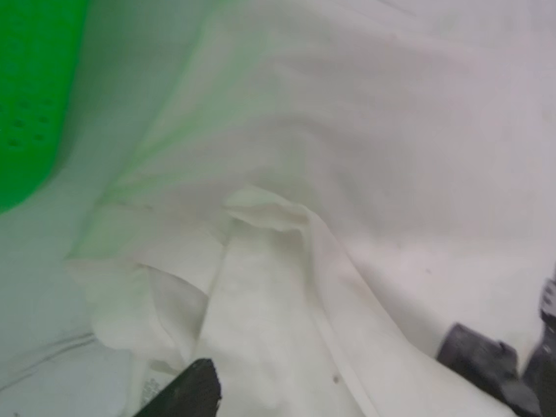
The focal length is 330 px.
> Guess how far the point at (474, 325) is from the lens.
15.1 cm
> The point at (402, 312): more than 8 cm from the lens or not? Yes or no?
Yes
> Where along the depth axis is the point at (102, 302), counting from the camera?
19.2 cm
